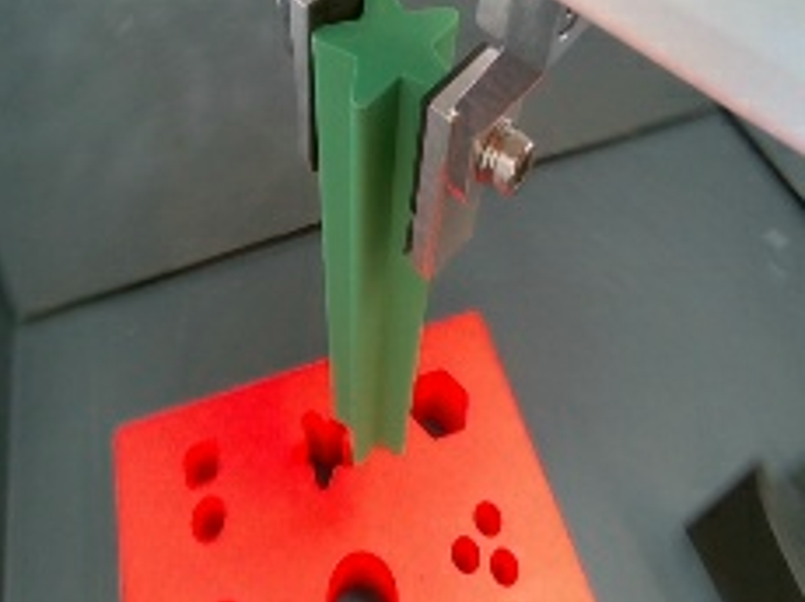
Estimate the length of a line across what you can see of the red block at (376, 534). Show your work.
Real span ≈ 23.3 cm
Edge pixels: (119, 546), (560, 527)
Span in pixels = sqrt((560 - 119)^2 + (546 - 527)^2) = 441 px
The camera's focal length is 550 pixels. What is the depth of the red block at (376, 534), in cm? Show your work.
Distance from the camera = focal length * real span / span in pixels = 550 * 23.3 / 441 = 29.1 cm
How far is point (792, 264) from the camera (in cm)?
43.6
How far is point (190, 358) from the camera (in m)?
0.40
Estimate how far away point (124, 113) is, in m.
0.40
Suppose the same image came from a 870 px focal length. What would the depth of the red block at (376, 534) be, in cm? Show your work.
Distance from the camera = focal length * real span / span in pixels = 870 * 23.3 / 441 = 46.0 cm
